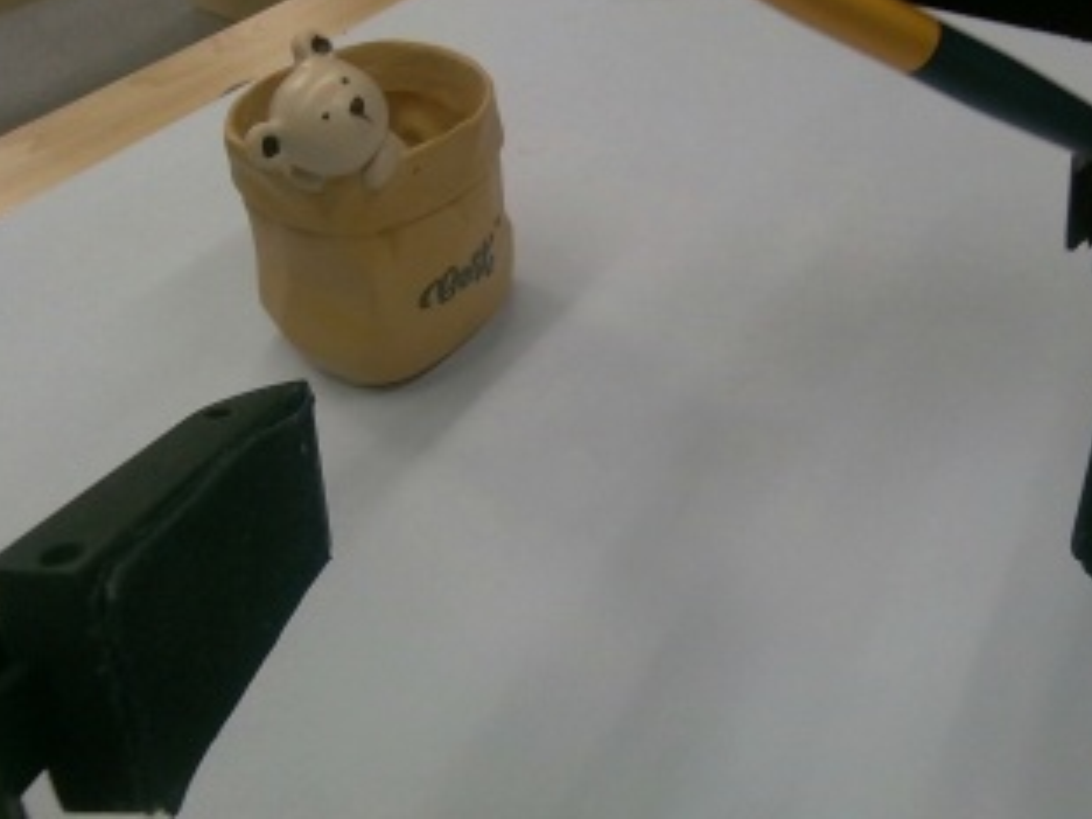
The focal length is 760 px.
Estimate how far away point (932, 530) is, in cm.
21.7
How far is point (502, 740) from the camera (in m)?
0.18
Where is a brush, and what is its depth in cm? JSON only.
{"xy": [992, 71], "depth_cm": 10.3}
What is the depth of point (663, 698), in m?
0.19
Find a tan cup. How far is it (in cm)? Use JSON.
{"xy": [386, 264], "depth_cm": 21.3}
